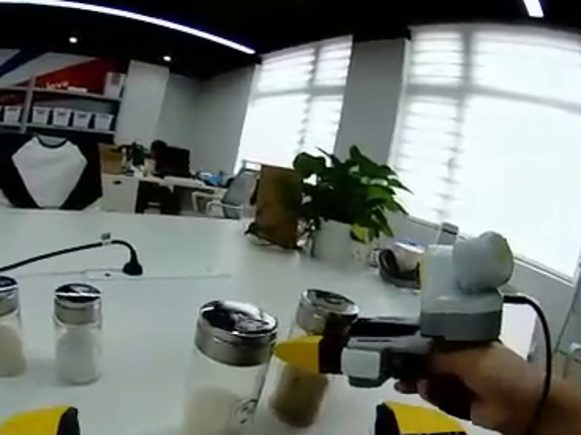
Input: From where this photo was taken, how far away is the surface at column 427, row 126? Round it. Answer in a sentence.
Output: The distance from the camera to the surface at column 427, row 126 is 2.5 meters.
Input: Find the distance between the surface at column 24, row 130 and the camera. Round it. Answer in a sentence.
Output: Along the camera's viewing axis, the surface at column 24, row 130 is 3.4 meters out.
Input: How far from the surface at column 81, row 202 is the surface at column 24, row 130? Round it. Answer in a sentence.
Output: In the real scene, the surface at column 24, row 130 and the surface at column 81, row 202 are separated by 3.8 meters, point to point.
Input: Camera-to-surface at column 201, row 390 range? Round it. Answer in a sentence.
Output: Looking through the camera, the surface at column 201, row 390 is about 0.2 meters away.
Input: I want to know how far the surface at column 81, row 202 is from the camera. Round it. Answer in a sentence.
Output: In camera coordinates, the surface at column 81, row 202 has a depth of 1.1 meters.
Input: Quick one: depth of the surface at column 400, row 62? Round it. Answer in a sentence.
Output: The surface at column 400, row 62 appears at a camera distance of 2.6 meters.
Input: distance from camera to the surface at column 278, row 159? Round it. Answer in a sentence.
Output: The depth at the surface at column 278, row 159 is 3.8 meters.
